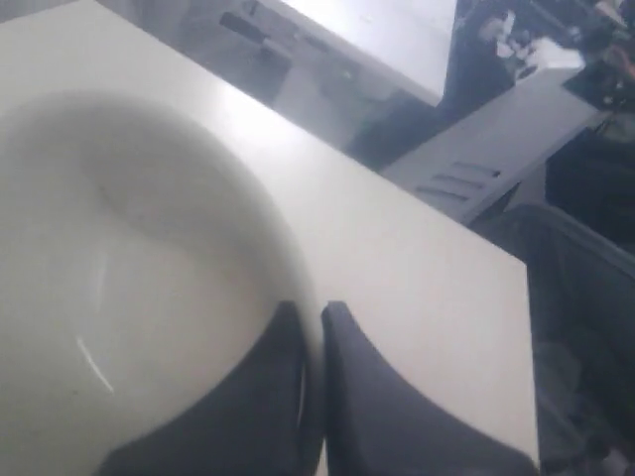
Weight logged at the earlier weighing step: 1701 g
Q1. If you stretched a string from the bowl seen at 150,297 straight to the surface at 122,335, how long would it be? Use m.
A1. 0.014 meters

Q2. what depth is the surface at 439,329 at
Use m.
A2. 0.516 meters

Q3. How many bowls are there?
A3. There is one bowl.

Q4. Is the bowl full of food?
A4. No, there is no food visible in the bowl.

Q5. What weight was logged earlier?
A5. The weight logged earlier was 1701 g.

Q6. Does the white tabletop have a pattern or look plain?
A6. The white tabletop looks plain.

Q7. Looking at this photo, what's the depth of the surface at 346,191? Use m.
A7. 0.617 meters

